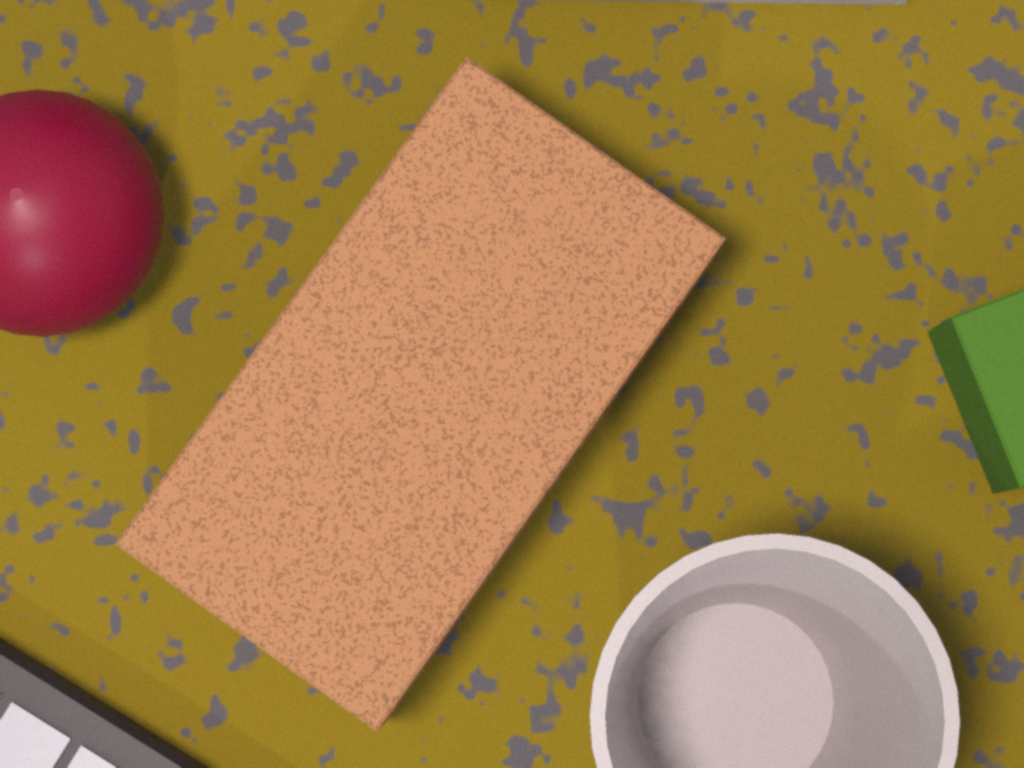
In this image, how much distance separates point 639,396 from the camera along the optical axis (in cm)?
62.2

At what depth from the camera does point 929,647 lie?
52.3 cm

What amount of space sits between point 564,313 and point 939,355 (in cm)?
10.3

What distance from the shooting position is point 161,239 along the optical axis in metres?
0.599

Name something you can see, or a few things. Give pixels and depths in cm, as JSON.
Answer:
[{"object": "box", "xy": [421, 394], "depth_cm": 56.9}]

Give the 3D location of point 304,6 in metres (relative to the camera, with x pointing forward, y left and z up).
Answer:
(0.629, 0.050, 0.092)

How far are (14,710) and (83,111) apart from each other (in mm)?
139

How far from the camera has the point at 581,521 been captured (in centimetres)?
61.9

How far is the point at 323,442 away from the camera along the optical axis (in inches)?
22.37

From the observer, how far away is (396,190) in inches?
22.55

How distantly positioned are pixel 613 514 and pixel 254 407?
99 mm

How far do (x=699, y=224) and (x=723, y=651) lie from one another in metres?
0.107

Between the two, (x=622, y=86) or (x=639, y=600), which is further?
(x=622, y=86)

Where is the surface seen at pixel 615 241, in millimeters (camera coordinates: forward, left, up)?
(572, -23, 31)

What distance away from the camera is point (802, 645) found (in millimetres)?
613

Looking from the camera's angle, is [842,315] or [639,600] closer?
[639,600]

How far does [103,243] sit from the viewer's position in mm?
576

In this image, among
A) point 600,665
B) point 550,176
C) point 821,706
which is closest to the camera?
point 600,665
